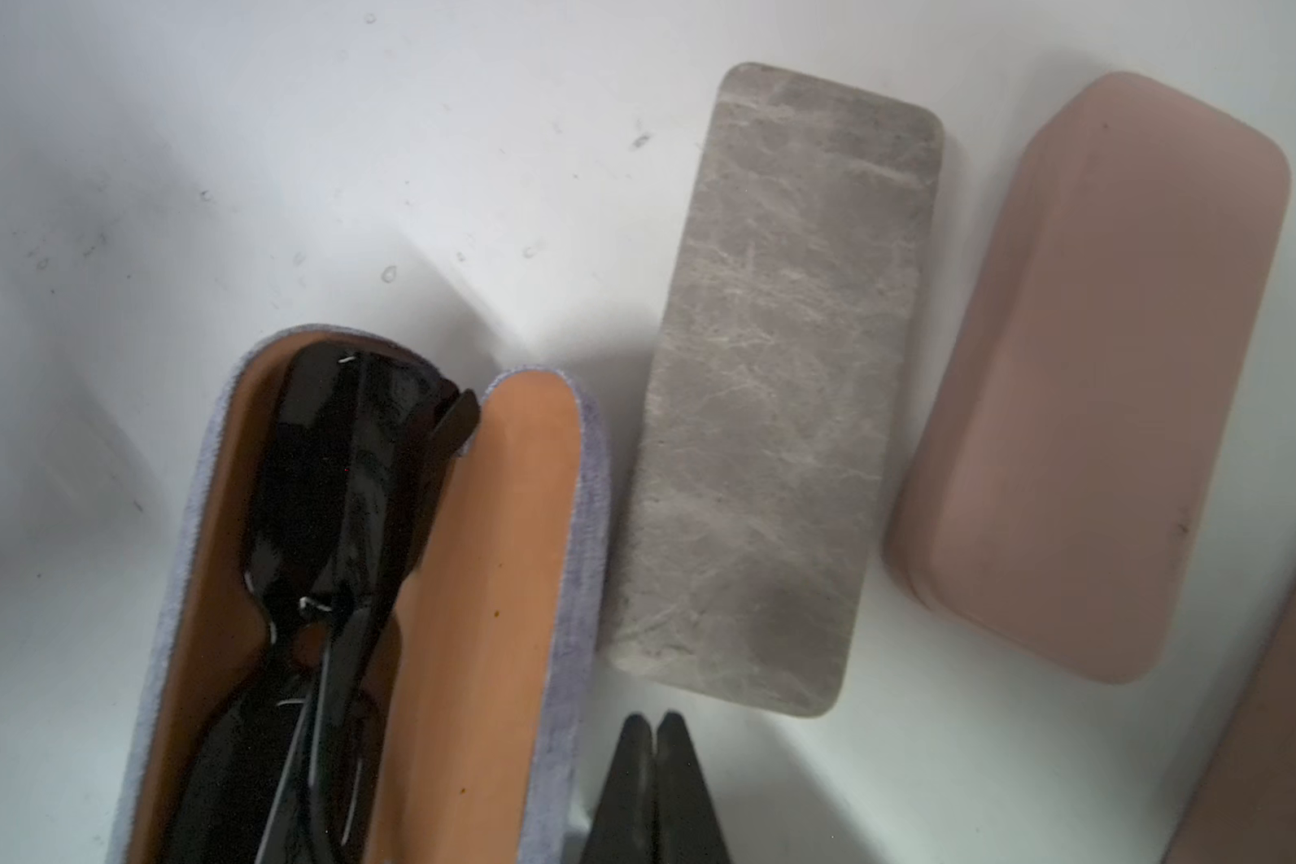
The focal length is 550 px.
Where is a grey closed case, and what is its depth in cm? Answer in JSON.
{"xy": [776, 384], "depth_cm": 14.5}
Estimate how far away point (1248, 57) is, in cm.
19.7
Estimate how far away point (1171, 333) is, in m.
0.154
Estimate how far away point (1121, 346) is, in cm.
15.3
